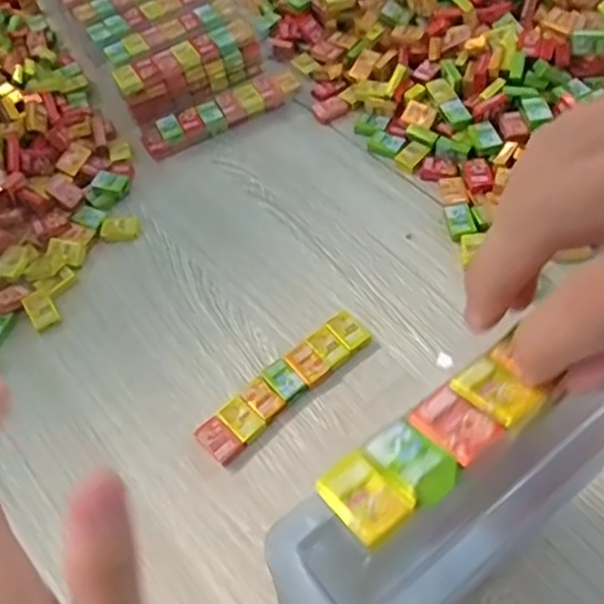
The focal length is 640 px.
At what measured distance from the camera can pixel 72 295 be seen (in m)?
0.447

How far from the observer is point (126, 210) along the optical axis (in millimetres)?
492

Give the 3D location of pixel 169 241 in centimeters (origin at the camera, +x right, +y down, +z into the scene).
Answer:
(-9.7, -4.5, 47.1)

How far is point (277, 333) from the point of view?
41.7 centimetres

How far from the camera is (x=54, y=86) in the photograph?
1.811ft

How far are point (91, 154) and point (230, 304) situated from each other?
0.186 meters

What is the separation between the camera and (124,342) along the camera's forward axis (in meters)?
0.421

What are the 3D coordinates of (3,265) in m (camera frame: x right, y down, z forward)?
(-0.210, -0.026, 0.452)

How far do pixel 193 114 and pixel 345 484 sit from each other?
414 mm

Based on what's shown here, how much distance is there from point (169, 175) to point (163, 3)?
185 millimetres

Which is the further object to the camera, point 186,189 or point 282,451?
point 186,189

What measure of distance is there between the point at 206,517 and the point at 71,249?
22.0 centimetres

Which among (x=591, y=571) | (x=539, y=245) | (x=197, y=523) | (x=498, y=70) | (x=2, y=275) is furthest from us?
(x=498, y=70)

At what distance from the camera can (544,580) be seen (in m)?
0.316

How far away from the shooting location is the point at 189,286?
1.461 feet

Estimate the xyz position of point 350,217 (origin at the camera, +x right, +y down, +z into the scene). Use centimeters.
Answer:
(3.5, -6.2, 46.8)

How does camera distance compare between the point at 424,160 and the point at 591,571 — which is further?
the point at 424,160

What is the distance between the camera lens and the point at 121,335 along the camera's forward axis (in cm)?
42.4

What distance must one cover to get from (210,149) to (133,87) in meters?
0.080

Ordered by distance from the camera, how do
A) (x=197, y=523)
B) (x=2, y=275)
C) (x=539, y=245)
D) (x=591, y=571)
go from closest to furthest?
(x=539, y=245)
(x=591, y=571)
(x=197, y=523)
(x=2, y=275)

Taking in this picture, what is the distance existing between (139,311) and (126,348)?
0.030 m

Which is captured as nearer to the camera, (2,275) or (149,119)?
(2,275)

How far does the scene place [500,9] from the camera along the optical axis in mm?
536
